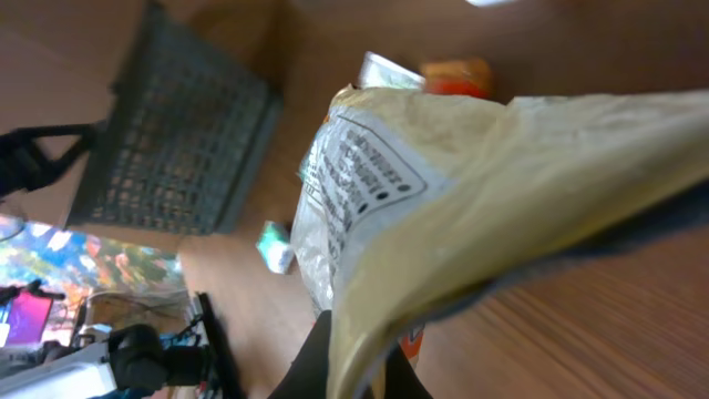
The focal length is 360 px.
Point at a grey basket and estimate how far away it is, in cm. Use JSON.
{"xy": [188, 128], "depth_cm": 65.6}
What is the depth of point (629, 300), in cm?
21.9
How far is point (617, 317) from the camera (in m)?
0.221
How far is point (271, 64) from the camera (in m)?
0.899
